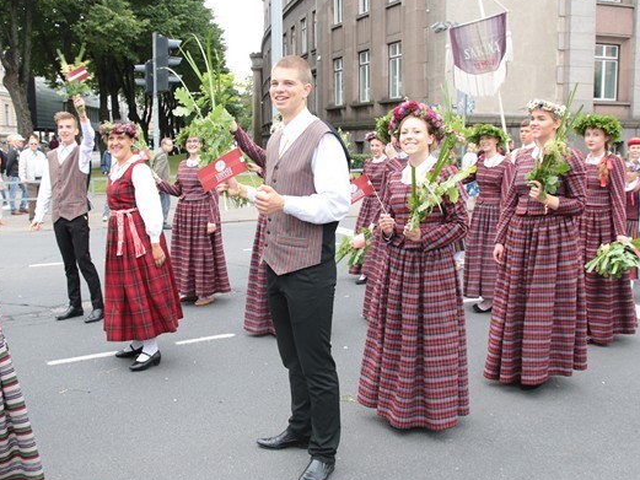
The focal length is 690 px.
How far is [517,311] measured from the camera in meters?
5.12

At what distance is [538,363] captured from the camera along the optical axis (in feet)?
16.5

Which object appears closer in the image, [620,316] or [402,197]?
[402,197]

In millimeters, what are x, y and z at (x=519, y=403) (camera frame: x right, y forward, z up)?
(1406, 4916, -1157)

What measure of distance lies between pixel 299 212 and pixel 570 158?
8.43ft

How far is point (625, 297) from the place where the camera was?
6530 millimetres

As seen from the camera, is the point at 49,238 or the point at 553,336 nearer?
the point at 553,336

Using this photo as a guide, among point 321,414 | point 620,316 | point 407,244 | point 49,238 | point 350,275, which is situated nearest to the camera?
point 321,414

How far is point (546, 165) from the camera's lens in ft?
16.3

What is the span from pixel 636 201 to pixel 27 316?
288 inches

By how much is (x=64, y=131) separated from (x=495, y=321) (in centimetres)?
441

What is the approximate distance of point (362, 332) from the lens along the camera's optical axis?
6.80 meters

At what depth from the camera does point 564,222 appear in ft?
17.0

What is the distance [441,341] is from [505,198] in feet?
6.44

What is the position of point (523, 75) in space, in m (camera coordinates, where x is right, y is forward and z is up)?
(7.06, 24.20, 5.71)

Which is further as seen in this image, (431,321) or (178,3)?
(178,3)

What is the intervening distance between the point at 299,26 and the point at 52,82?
13318 mm

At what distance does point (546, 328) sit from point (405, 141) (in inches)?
71.5

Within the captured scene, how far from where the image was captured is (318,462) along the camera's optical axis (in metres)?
3.72

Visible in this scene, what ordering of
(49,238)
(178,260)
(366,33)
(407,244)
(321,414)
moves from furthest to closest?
1. (366,33)
2. (49,238)
3. (178,260)
4. (407,244)
5. (321,414)

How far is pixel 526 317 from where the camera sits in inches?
199

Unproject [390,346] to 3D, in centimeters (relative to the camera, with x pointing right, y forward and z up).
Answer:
(44, 435, -67)

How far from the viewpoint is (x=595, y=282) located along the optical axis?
6538 millimetres
